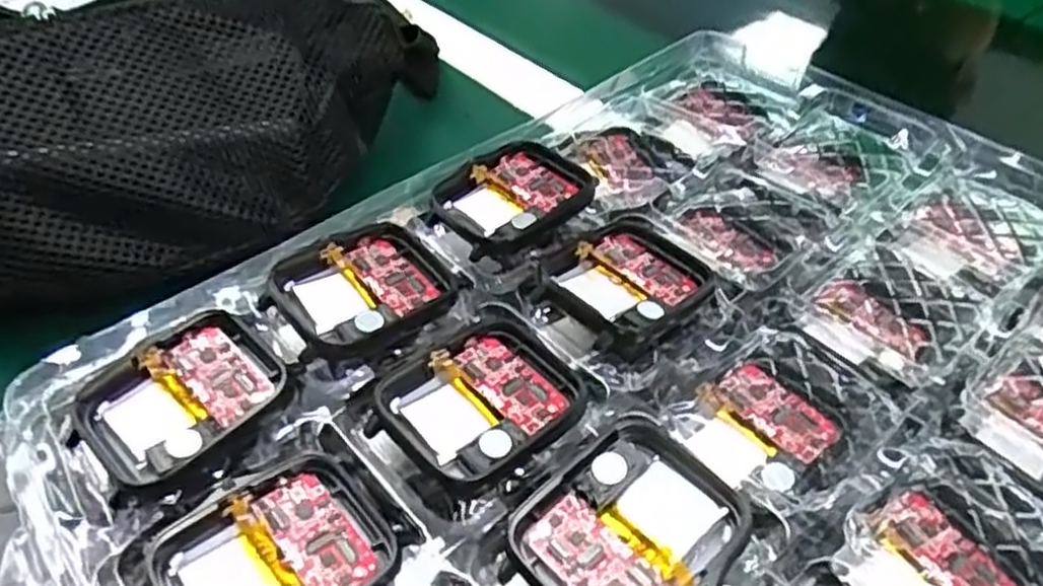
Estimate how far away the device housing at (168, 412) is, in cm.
18.4
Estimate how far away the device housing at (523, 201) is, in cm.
24.0
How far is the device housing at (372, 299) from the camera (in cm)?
20.9
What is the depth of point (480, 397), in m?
0.181
